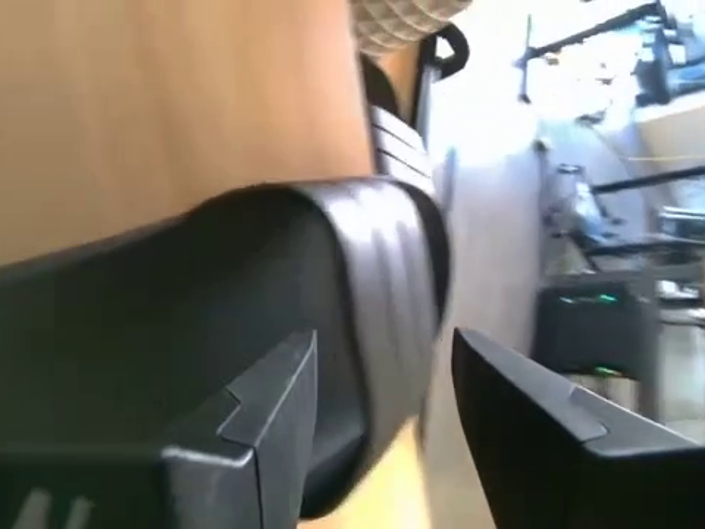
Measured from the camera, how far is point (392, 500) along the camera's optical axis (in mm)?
238

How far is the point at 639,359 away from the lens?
2479 millimetres

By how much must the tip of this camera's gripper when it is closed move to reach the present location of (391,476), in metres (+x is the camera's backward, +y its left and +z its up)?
(-0.130, -0.011, -0.088)

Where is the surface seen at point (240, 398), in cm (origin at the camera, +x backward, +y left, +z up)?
(-7.0, 1.7, -2.0)

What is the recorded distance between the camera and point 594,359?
2576mm

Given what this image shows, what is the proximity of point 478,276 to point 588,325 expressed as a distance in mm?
763

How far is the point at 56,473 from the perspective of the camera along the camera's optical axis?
0.03m

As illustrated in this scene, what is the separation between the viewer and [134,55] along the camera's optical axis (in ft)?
0.50

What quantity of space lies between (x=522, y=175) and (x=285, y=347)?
3.17 m

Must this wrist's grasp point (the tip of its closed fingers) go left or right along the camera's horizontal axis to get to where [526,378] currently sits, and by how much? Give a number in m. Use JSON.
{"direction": "right", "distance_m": 0.020}

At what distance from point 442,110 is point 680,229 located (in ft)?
6.11

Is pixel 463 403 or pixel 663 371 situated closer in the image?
pixel 463 403

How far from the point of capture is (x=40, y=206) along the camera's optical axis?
129 mm

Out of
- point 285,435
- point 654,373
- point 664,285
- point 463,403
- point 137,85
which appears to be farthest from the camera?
point 664,285

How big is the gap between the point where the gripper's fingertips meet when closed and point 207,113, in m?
0.11

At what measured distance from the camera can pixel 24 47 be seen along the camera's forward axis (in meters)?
0.13

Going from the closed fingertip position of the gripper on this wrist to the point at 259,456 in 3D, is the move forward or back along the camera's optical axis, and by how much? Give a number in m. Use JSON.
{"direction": "back", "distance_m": 0.051}

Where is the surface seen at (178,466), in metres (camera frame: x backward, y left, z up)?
(-0.036, 0.013, -0.016)

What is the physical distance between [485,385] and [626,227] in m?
3.93

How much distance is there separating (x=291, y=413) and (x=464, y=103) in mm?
2713

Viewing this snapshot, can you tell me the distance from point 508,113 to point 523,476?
3.19 metres

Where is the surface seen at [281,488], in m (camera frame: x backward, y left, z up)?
(-0.070, 0.011, -0.033)

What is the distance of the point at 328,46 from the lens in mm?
225

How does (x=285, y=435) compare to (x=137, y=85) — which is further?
(x=137, y=85)

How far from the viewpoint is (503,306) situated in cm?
260.3

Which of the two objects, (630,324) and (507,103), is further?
(507,103)

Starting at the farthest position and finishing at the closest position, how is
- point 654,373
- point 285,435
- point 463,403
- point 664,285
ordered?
1. point 664,285
2. point 654,373
3. point 463,403
4. point 285,435
